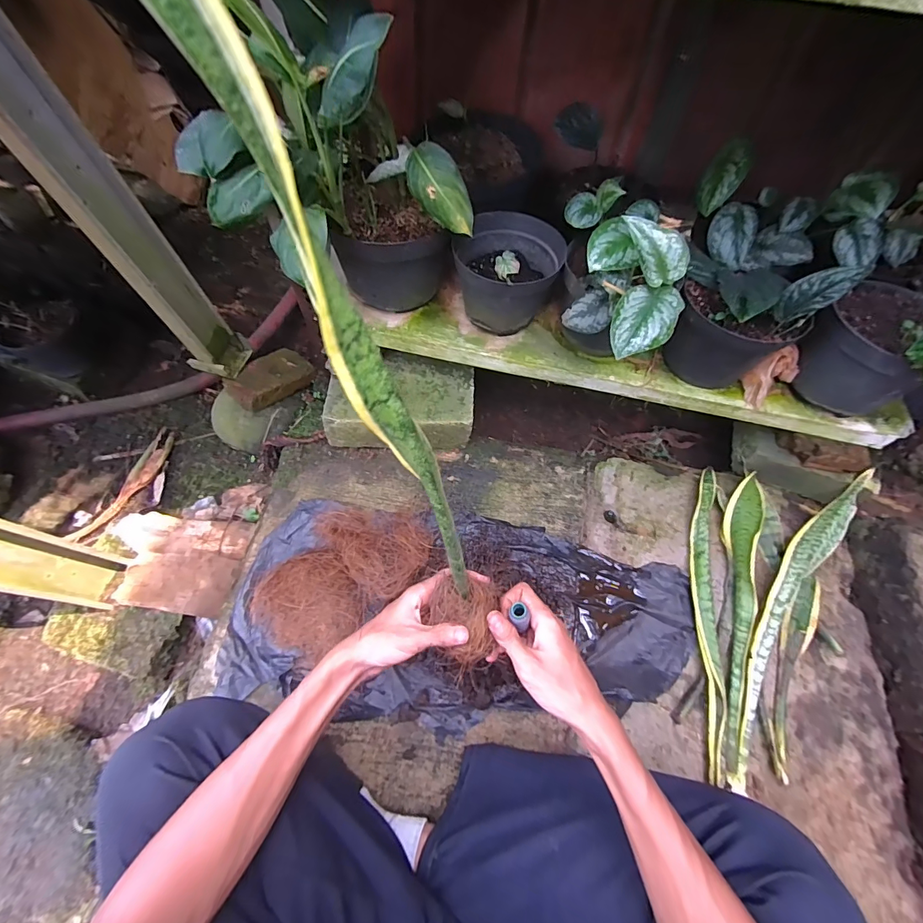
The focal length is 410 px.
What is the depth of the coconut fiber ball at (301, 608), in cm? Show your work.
Endpoints: (269, 636), (346, 570)
Actual size ~ 15.1 cm
Size in pixels = sqrt((346 - 269)**2 + (636 - 570)**2) = 101 px
Depth = focal length * actual size / size in pixels = 410 * 15.1 / 101 = 61.3 cm
